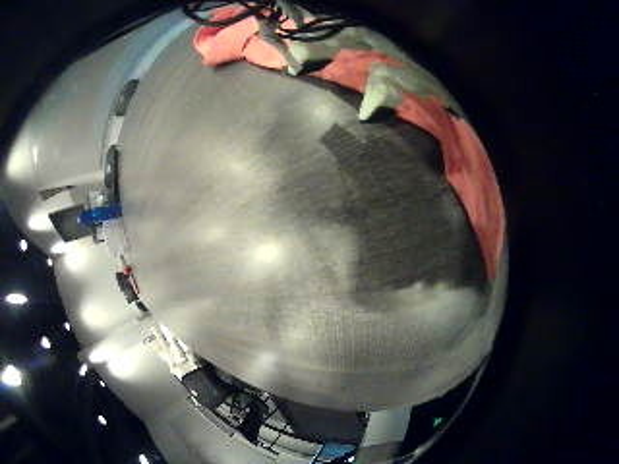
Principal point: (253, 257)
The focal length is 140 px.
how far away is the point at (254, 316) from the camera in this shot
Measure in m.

0.144

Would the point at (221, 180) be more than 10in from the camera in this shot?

No

